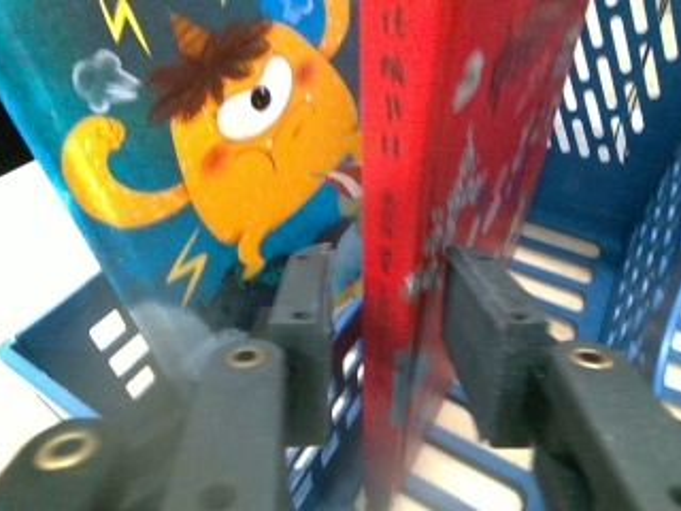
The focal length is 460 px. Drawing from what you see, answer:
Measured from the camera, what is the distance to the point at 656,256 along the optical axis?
0.572 feet

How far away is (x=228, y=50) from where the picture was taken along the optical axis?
0.150 metres

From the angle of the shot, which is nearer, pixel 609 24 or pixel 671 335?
pixel 671 335

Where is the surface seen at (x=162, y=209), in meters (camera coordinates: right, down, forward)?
(-0.058, -0.015, 0.152)

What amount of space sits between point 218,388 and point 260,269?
12.8 centimetres

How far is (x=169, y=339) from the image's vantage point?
169 mm

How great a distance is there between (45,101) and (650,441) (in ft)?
0.481

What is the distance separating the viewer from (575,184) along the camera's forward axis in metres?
0.278

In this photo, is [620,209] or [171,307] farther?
[620,209]

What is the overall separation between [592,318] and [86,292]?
231 mm

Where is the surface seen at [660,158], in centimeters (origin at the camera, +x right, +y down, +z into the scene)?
(17.0, -5.1, 24.1)

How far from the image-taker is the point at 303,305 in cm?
8.1

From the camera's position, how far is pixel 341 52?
0.591ft

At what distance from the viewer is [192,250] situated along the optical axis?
0.165 metres

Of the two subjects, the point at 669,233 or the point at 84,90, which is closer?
the point at 84,90

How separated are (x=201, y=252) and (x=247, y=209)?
0.024 m

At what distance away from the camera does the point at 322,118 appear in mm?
185
